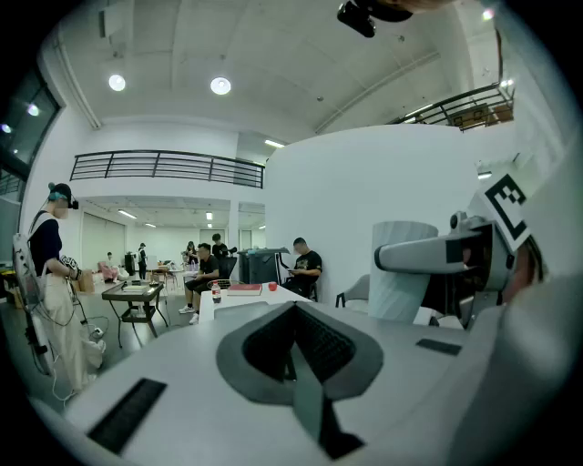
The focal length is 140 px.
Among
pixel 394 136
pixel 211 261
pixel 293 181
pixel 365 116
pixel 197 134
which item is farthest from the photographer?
pixel 365 116

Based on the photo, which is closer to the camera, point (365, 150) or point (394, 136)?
point (394, 136)

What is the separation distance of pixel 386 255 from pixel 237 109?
558.4 cm

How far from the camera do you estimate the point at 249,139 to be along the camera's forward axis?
4.814 metres

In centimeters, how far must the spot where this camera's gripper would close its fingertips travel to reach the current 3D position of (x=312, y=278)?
180.5

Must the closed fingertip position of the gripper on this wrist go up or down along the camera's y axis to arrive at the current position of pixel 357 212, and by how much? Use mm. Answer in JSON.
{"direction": "up", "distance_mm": 297}

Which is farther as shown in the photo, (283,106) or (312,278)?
(283,106)

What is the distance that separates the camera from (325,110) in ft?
13.629

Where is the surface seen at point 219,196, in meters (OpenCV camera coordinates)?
(-1.865, -0.956, 3.227)

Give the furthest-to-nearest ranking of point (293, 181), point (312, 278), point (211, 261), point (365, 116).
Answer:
point (365, 116) → point (293, 181) → point (211, 261) → point (312, 278)

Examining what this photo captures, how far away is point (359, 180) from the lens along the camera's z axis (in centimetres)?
147.6

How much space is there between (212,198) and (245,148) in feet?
9.954

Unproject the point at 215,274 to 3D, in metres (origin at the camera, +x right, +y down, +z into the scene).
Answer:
(-1.194, 0.645, 1.946)

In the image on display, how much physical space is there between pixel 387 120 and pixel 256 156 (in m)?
5.160

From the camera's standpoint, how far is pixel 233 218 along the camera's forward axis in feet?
11.060

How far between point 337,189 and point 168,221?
7.090 m

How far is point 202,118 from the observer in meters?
2.999

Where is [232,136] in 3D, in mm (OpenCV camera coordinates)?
(-1917, -3167, 3720)

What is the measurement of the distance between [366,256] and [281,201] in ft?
7.087

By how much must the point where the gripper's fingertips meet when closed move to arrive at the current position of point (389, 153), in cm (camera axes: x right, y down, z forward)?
(102.3, -90.2, 104.5)

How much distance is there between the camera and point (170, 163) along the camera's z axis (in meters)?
2.710

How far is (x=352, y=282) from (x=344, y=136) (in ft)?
6.340

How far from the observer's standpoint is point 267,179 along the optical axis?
372.6cm

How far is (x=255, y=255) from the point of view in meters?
2.086

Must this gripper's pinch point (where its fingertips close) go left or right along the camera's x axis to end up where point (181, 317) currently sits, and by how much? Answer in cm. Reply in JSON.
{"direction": "left", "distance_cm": 184.4}

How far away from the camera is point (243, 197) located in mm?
3551

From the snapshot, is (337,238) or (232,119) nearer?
(337,238)
